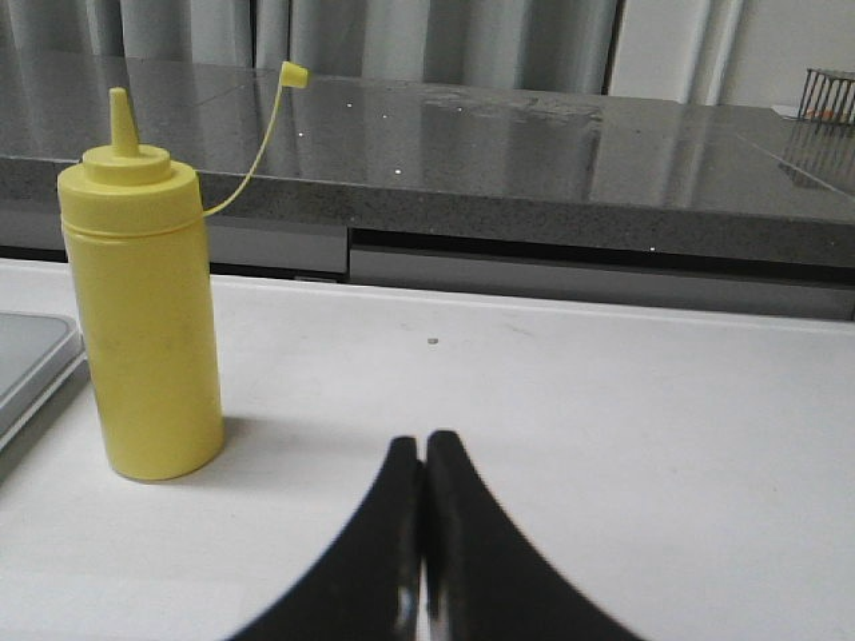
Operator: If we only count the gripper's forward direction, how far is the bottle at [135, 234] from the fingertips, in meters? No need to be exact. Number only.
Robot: 0.19
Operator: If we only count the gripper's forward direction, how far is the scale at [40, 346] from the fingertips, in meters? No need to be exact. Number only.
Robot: 0.27
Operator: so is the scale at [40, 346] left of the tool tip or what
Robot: Yes.
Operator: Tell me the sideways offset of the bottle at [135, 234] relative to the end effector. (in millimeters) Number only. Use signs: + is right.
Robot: -133
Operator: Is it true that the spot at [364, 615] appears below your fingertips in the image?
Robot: Yes.
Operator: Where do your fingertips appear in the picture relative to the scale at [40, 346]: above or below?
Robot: Below.
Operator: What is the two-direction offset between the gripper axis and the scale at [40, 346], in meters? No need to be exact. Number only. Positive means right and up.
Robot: (-0.24, -0.10)
